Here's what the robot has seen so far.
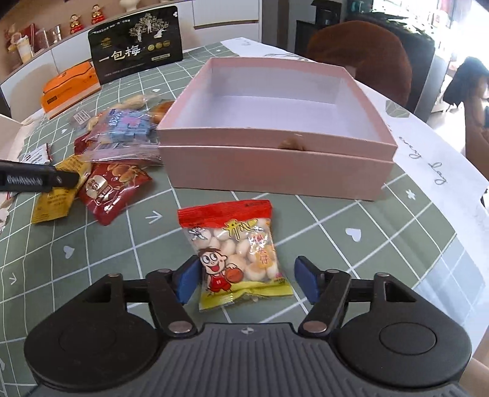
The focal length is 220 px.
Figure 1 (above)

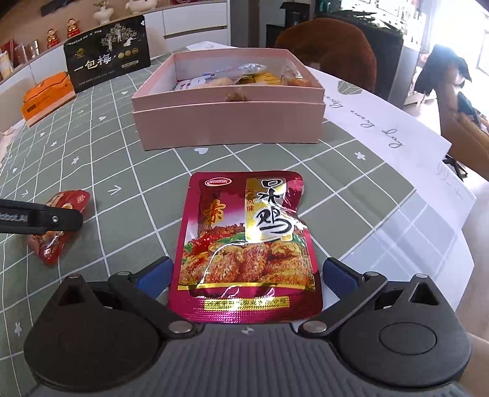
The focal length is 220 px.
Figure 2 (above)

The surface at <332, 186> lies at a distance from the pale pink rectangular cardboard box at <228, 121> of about 12.1 centimetres.
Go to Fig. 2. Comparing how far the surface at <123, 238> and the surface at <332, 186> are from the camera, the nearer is the surface at <123, 238>.
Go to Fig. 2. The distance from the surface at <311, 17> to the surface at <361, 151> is 232.5 centimetres.
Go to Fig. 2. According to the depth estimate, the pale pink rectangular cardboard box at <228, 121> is 22.1 centimetres from the camera.
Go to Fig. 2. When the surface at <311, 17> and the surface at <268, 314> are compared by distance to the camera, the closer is the surface at <268, 314>.
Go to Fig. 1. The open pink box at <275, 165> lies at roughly 18.0 centimetres from the camera.
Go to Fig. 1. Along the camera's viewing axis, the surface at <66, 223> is 19.0 centimetres out.
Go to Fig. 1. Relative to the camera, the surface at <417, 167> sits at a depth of 23.6 centimetres.
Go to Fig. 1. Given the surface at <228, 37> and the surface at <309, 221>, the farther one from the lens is the surface at <228, 37>.
